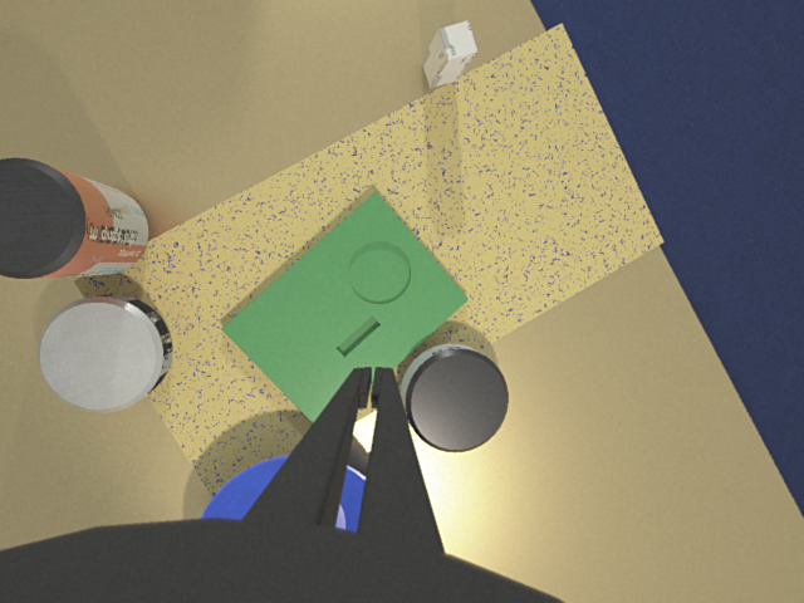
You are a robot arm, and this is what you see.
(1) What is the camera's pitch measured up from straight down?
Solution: 10 degrees.
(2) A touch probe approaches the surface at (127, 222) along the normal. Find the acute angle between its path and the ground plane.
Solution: 0 degrees.
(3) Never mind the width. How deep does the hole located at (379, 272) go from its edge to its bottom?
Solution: 0.3 centimeters.
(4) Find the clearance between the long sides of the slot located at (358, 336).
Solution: 1.0 centimeters.
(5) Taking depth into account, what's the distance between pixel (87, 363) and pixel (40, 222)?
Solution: 12.8 centimeters.
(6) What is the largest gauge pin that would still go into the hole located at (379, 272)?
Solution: 5.1 centimeters.
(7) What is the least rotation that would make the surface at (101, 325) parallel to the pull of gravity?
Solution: 90 degrees.
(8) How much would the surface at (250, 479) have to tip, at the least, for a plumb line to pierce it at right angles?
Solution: 50 degrees.
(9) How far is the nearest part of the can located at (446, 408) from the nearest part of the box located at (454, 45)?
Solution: 21.0 centimeters.
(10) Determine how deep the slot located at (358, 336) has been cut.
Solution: 0.6 centimeters.
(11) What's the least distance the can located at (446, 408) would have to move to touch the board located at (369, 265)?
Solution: 0.7 centimeters.
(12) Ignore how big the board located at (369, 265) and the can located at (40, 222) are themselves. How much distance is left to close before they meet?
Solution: 8.1 centimeters.
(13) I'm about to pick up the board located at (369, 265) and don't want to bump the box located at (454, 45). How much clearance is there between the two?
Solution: 9.6 centimeters.
